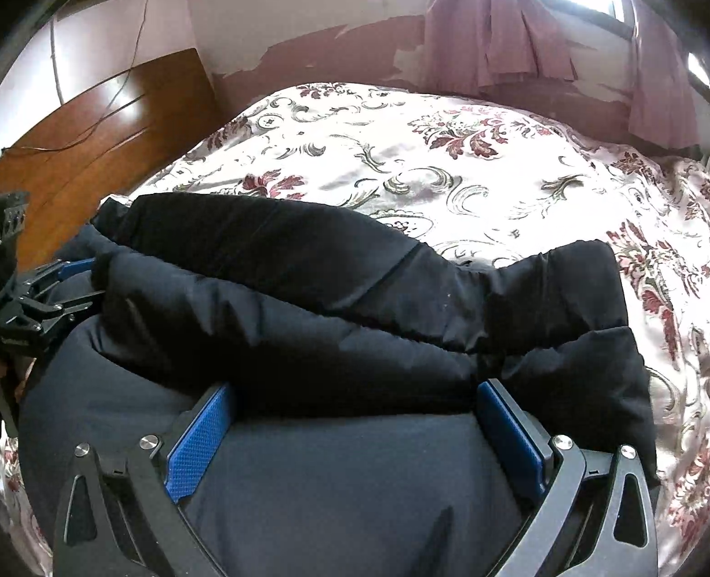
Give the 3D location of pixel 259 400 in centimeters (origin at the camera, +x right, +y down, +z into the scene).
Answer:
(-4.0, 4.6, 10.6)

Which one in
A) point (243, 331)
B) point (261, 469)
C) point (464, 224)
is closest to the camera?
point (261, 469)

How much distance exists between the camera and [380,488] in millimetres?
73

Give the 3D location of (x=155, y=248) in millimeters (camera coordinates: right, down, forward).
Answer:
(-113, -25, 129)

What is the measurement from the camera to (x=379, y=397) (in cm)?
10.0

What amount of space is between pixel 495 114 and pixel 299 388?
425 millimetres

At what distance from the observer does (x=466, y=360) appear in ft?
0.352

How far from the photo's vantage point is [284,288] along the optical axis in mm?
112

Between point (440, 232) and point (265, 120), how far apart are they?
611 mm

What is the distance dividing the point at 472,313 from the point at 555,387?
49mm

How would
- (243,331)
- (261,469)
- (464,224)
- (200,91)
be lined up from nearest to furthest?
(261,469) → (243,331) → (464,224) → (200,91)

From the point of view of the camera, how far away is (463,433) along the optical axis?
91 mm

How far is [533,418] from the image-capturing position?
71 millimetres

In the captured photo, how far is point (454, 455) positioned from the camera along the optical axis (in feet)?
0.269

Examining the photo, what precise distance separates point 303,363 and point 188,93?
1.391m

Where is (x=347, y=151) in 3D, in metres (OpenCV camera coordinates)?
(-0.010, -0.188, 0.354)

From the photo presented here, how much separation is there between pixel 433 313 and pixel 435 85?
38.48 inches

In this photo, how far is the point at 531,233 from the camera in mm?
209

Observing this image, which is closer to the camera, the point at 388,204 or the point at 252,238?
the point at 252,238

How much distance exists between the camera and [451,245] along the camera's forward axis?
0.747 feet

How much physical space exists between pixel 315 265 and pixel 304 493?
8.5 centimetres

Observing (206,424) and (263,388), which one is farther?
(263,388)
